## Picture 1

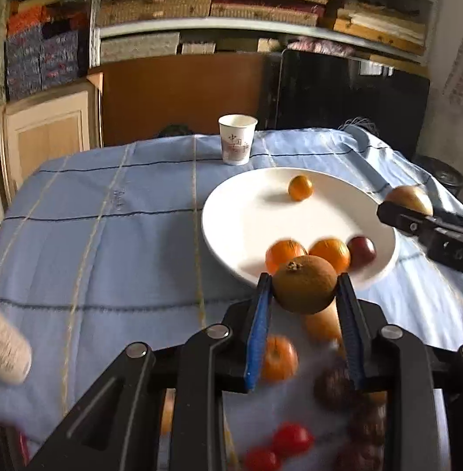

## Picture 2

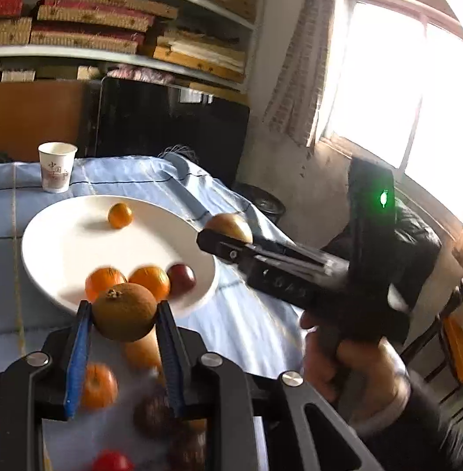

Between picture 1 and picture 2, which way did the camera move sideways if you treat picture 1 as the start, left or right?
right
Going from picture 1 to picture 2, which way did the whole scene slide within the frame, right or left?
left
